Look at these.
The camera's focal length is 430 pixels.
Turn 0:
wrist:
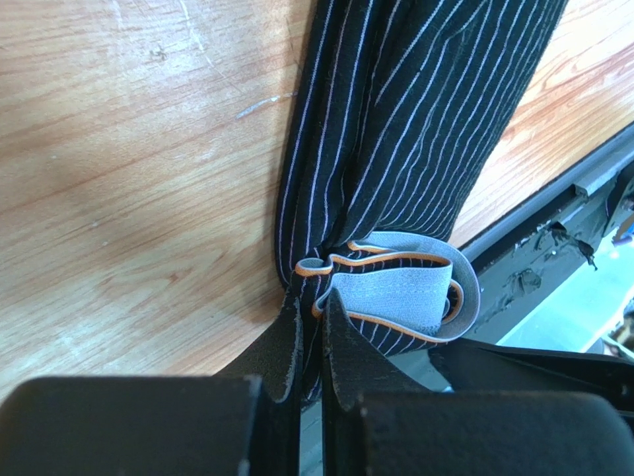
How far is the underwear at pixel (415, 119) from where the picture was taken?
I'd estimate 0.135 meters.

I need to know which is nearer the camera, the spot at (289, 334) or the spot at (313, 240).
The spot at (289, 334) is in front.

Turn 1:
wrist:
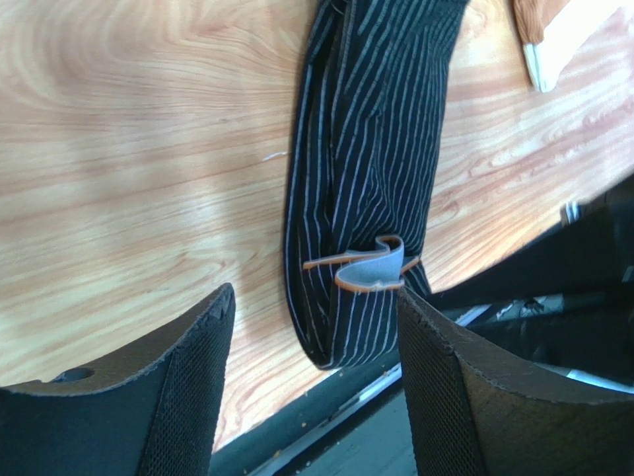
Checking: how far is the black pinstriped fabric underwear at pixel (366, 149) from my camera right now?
That's 0.212 meters.

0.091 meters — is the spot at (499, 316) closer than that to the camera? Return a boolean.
False

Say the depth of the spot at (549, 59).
The camera is 0.302 meters from the spot at (549, 59).

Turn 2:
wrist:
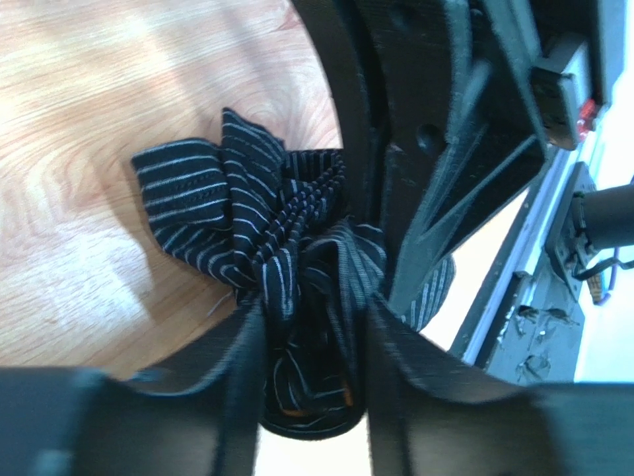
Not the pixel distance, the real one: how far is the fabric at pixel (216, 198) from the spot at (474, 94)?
It's about 0.084 meters.

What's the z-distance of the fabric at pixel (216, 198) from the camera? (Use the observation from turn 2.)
That's 0.142 meters.

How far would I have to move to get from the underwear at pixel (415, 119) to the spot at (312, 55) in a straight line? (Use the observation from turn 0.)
roughly 0.042 meters

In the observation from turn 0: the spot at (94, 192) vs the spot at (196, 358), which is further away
The more distant is the spot at (196, 358).

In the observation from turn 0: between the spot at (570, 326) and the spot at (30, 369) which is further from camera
That's the spot at (570, 326).

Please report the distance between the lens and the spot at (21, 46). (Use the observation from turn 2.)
It's 0.126 meters away.

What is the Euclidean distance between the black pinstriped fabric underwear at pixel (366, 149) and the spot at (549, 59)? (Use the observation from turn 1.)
Somewhere around 0.186 meters.

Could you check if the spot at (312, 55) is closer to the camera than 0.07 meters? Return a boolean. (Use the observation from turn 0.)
False

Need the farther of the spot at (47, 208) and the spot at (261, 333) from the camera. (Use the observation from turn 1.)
The spot at (261, 333), by depth.

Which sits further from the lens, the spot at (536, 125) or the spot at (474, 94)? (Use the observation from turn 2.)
The spot at (536, 125) is further away.

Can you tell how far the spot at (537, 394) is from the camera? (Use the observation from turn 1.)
0.062 meters or so.

